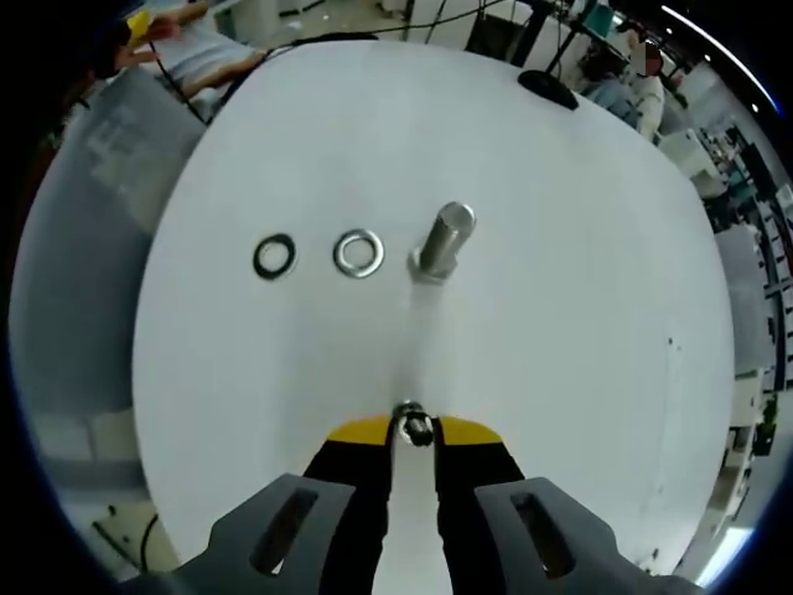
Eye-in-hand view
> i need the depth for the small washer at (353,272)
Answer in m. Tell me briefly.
Estimated at 0.172 meters.
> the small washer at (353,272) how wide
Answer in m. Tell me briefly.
Probably around 0.034 meters.
